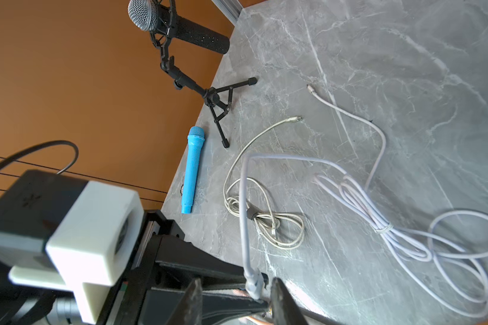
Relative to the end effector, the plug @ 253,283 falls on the right.
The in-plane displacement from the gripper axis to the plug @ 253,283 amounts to 11 millimetres right and 35 millimetres down.
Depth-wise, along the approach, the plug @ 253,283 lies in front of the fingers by 29 millimetres.
